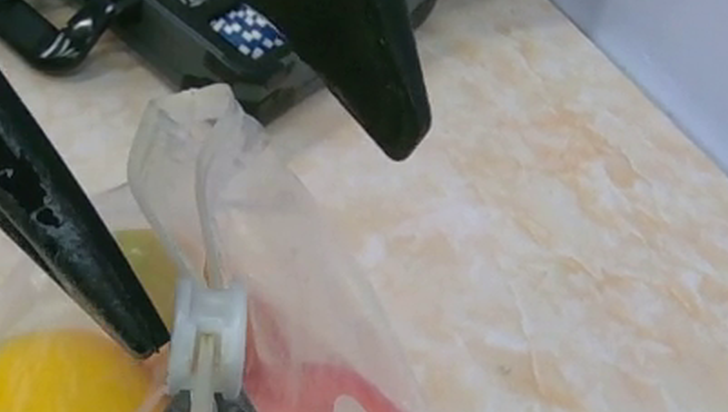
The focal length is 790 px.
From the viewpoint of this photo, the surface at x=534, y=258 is 48.9 centimetres away.
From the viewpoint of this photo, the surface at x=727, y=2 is 61.2 centimetres away.
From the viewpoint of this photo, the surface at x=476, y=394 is 41.3 centimetres away.
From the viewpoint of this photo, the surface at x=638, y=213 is 54.7 centimetres away.
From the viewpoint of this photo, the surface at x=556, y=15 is 67.0 centimetres away.
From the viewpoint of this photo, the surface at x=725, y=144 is 63.2 centimetres away.
